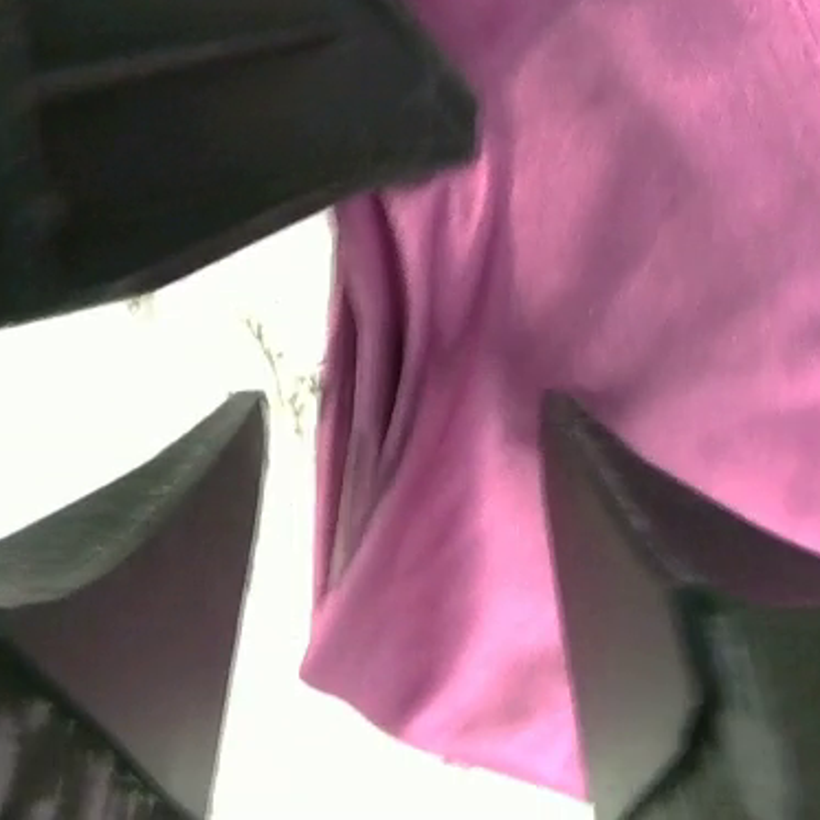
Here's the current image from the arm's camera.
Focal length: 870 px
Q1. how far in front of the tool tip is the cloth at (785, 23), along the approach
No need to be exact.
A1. Close to 3 centimeters.

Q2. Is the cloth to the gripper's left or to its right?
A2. From what I can see, right.

